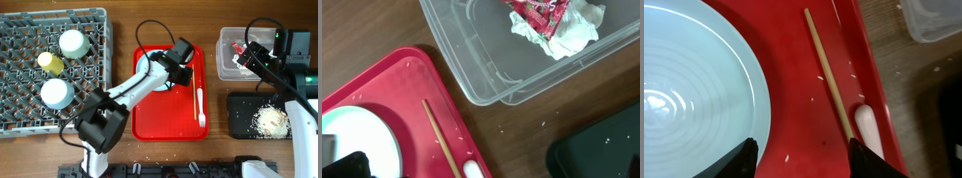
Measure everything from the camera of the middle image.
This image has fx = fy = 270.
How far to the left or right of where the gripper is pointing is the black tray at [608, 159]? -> Right 13.4 centimeters.
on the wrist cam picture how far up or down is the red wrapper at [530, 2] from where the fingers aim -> Up 0.6 centimeters.
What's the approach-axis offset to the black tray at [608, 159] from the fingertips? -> 18.0 centimeters.
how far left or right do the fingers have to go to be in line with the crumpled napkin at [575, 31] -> Right 9.0 centimeters.
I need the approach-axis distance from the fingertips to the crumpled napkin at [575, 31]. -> 23.4 centimeters.
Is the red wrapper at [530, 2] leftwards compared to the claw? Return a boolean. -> False
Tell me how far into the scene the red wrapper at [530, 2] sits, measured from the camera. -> 33.8 centimeters.
